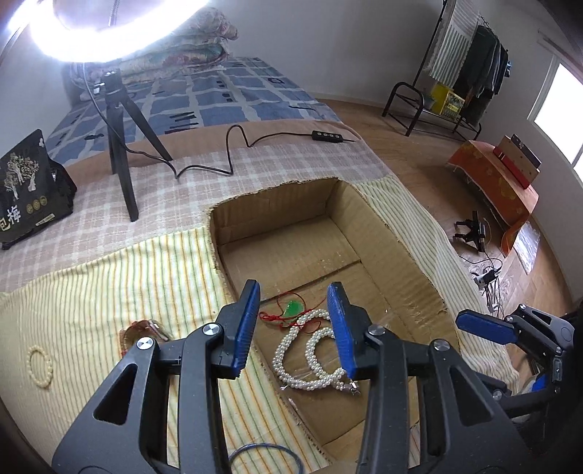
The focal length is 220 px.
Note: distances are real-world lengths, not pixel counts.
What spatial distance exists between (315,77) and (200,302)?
1717mm

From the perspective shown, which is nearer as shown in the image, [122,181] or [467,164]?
[122,181]

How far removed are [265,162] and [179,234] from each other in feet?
0.63

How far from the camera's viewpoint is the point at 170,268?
22.0 centimetres

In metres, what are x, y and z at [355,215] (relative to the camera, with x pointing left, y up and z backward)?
(-0.076, 0.019, -0.264)

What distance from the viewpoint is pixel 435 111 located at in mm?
1489

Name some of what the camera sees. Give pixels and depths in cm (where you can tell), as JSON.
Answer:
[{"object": "gold watch", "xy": [140, 328], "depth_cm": 16.6}, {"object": "striped cloth", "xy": [120, 292], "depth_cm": 18.7}, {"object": "small bead bracelet", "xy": [39, 365]}]

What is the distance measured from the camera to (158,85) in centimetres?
60.9

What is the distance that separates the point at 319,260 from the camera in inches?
10.11

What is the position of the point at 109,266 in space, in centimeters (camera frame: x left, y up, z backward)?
(21.7, -4.2, -20.0)

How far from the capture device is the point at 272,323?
204 mm

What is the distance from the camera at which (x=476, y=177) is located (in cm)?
109.7

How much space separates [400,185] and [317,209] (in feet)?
0.68

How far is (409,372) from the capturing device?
0.204 ft

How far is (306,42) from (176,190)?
1.50 m

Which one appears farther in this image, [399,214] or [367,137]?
[367,137]

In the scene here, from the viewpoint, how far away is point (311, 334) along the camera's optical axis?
0.668 feet

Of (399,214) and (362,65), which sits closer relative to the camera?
(399,214)
